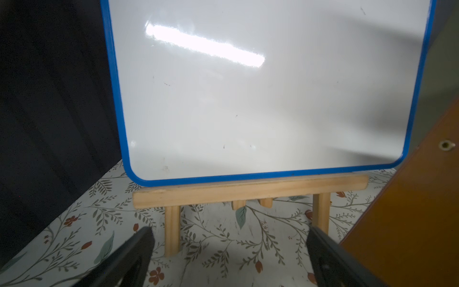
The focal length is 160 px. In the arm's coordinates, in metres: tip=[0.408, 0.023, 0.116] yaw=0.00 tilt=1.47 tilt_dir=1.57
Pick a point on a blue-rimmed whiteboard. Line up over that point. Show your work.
Blue-rimmed whiteboard: pixel (248, 99)
Going straight down, the gripper lands: below the image
Error right in the image ≈ 0.013 m
Error up in the image ≈ 0.089 m
Image right, in the arm's axes = (cos(yaw), sin(yaw)) = (cos(0.00), sin(0.00)) = (1.000, 0.000)
Image up, in the arm's axes = (-sin(yaw), cos(yaw)) = (0.000, 1.000)
Move = error right · image right + error up · image up = 0.013 · (1.000, 0.000) + 0.089 · (0.000, 1.000) = (0.013, 0.089) m
New position = tip + move = (0.408, 0.023) + (0.013, 0.089) = (0.421, 0.112) m
Length of the move = √(0.013² + 0.089²) = 0.090 m
Lined up before moving (within 0.02 m)? 0.090 ≥ 0.02, so no
